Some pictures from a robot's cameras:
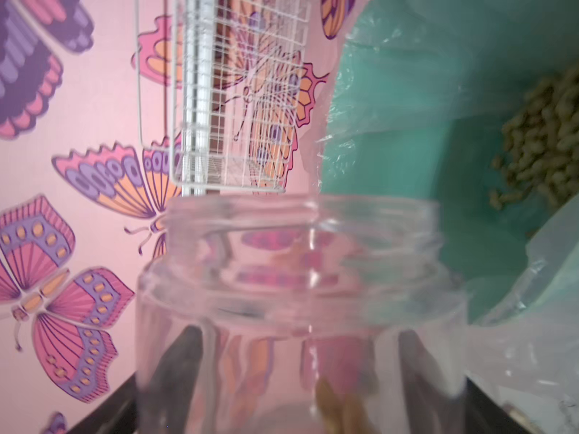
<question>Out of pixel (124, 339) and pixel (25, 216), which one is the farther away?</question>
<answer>Pixel (124, 339)</answer>
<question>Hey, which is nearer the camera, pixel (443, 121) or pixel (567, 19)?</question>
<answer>Pixel (567, 19)</answer>
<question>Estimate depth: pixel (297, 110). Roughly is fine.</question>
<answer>38 centimeters</answer>
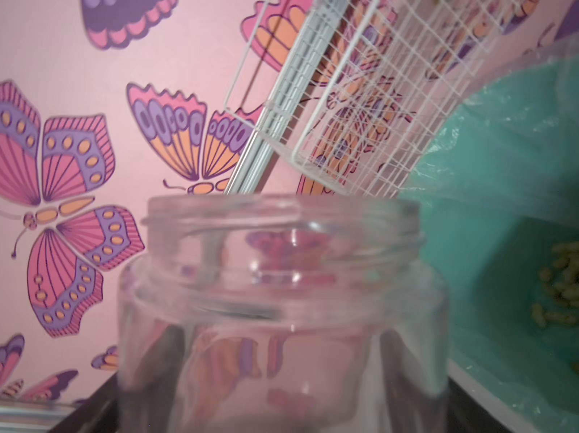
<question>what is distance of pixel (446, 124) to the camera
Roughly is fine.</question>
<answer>23 centimeters</answer>
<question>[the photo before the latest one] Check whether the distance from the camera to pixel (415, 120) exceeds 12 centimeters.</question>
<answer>Yes</answer>
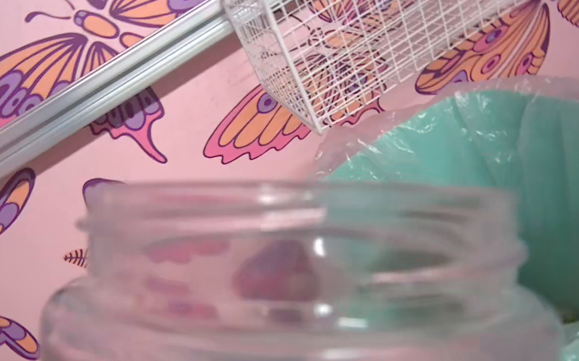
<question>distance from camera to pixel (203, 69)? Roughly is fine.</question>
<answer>39 centimeters</answer>
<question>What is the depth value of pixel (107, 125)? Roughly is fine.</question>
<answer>38 centimeters</answer>
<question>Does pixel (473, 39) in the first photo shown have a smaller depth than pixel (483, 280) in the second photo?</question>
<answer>Yes</answer>
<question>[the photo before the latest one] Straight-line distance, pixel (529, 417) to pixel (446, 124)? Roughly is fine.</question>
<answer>21 centimeters</answer>
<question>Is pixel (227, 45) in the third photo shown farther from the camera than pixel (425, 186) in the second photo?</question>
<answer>Yes</answer>
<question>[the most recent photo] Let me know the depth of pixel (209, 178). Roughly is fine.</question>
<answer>43 centimeters</answer>
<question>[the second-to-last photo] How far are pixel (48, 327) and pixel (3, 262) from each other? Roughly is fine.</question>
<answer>11 centimeters</answer>
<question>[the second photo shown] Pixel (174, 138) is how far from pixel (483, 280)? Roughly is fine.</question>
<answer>42 centimeters</answer>
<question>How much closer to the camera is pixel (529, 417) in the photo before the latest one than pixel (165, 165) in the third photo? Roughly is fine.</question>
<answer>28 centimeters</answer>
